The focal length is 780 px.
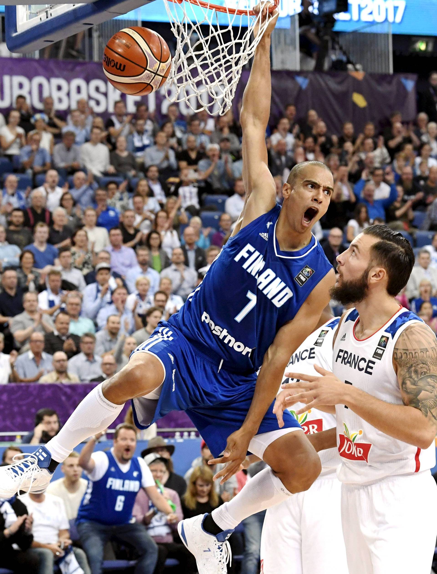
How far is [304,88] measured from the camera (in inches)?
645

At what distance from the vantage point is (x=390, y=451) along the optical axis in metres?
3.90

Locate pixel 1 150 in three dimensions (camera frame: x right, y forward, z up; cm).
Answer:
(-361, 1292, 226)

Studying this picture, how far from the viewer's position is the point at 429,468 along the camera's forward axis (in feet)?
13.0

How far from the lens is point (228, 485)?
26.4 ft

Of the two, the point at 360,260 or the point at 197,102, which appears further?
the point at 197,102

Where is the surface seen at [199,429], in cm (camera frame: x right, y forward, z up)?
(-12, 466, -85)

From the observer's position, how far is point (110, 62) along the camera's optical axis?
5.09 m

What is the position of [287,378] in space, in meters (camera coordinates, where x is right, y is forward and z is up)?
(0.47, 5.25, -0.62)

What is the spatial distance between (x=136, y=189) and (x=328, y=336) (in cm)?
815

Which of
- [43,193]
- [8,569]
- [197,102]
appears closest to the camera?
[8,569]

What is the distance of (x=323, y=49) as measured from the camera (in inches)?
673

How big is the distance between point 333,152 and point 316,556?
1157 centimetres

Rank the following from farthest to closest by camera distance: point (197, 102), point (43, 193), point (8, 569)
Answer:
point (197, 102) → point (43, 193) → point (8, 569)

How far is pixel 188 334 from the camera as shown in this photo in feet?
14.8

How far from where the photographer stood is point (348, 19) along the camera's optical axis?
57.6ft

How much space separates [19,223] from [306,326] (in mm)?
7679

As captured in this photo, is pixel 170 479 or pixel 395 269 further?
pixel 170 479

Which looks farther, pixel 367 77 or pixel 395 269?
pixel 367 77

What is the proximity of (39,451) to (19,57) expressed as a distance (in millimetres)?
11216

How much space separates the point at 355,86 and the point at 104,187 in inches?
276

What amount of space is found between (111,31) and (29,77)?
81.9 inches

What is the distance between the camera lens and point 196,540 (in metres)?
4.80
